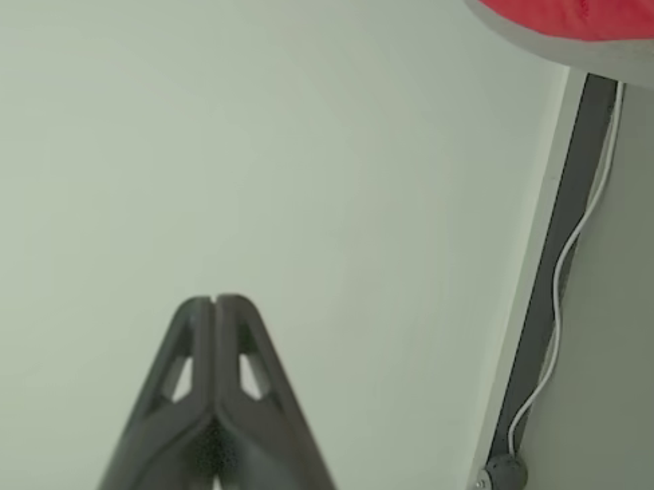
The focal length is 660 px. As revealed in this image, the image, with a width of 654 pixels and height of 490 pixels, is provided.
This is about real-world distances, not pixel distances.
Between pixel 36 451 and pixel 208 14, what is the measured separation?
2.177ft

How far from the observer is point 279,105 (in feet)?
2.646

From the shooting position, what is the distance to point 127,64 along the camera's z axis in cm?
73.4

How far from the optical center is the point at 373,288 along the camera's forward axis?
964 mm

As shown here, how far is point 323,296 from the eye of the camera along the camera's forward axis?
0.955 meters

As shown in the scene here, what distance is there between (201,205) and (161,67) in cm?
18.3

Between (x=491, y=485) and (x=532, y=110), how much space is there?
0.540 metres

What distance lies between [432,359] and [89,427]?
520 mm

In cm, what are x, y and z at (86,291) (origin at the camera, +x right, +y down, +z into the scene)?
(-31.5, 6.2, 83.1)

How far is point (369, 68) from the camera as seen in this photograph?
32.11 inches

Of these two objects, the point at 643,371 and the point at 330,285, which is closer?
the point at 643,371

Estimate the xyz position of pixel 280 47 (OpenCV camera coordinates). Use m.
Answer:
(-0.054, -0.229, 0.774)

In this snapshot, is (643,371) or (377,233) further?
(377,233)

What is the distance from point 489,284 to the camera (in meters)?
0.998

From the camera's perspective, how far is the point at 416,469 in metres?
1.124

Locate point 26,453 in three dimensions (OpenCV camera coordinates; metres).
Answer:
(-0.441, 0.312, 0.906)

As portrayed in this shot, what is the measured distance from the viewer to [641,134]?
731mm

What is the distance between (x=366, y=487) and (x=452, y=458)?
149 millimetres

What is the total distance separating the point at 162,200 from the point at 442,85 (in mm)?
373

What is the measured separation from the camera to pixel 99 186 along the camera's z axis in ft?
2.582
